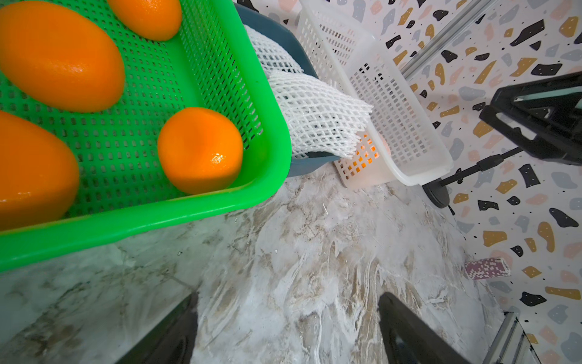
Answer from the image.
<question>Taking x to grow rightward, would the offset dx = x_centre - x_object for the bare orange located at (199, 139) be negative or positive?</question>
<answer>positive</answer>
<question>Which side of the photo is the bare orange located at (199, 139) on, right or left?</question>
<answer>left</answer>
